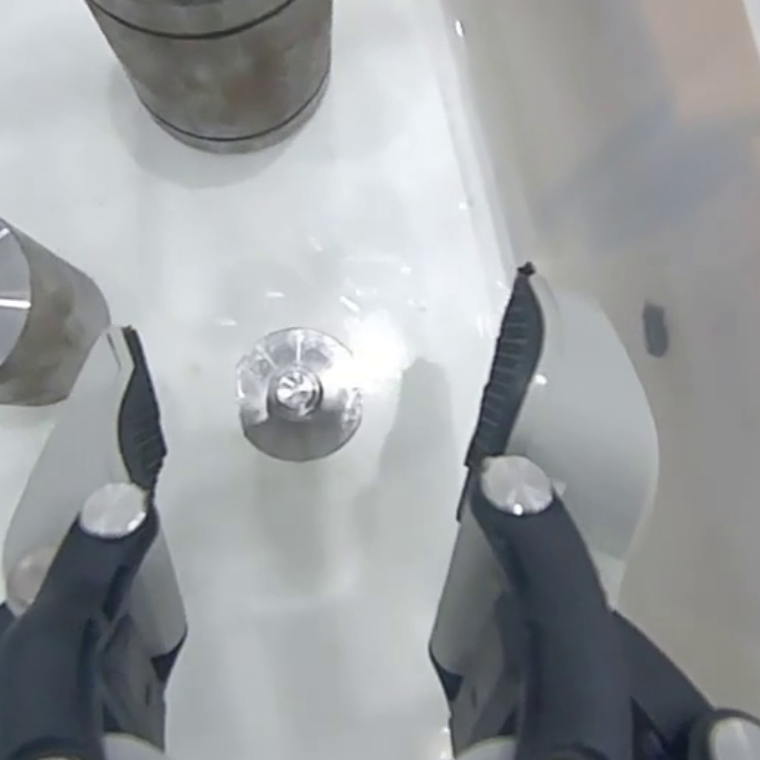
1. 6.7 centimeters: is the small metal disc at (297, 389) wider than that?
no
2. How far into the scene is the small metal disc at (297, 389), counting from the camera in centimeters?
roughly 17.3 centimeters
